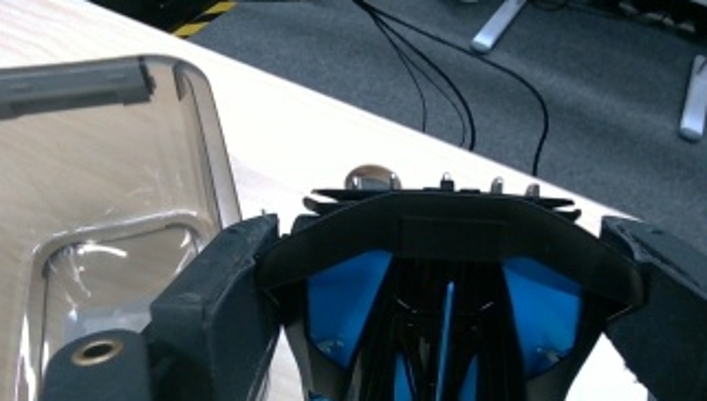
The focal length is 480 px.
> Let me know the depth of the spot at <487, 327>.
Approx. 8.9 cm.
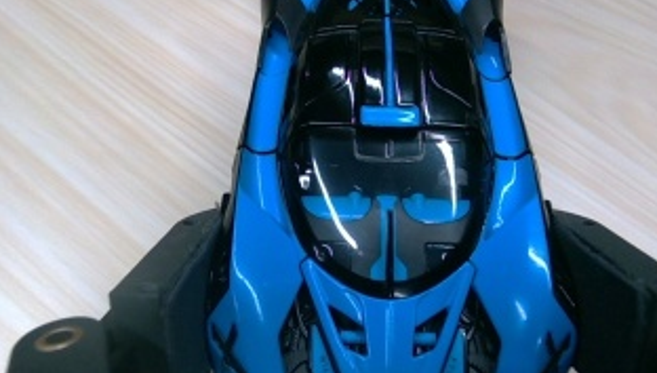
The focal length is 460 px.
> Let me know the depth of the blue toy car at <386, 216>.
Approx. 7.6 cm.
